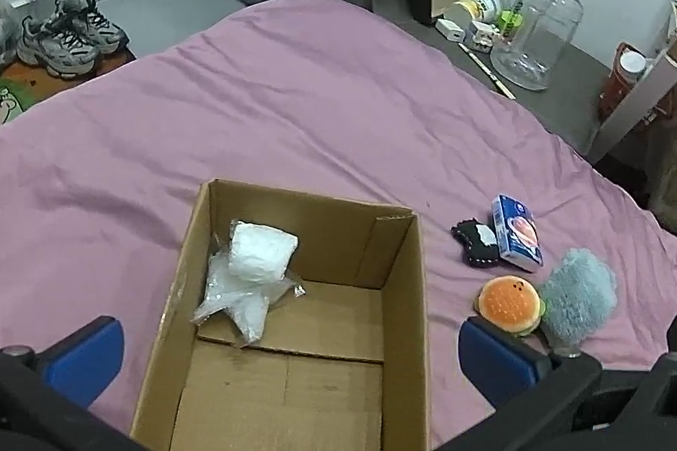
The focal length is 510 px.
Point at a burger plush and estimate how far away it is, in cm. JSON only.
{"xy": [509, 303], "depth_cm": 39.1}
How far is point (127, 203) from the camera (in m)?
0.420
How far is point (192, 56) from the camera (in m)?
0.575
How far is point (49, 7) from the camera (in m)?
1.214
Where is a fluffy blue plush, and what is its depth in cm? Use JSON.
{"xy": [578, 294], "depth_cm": 37.1}
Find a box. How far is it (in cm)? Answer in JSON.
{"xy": [334, 381], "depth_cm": 34.7}
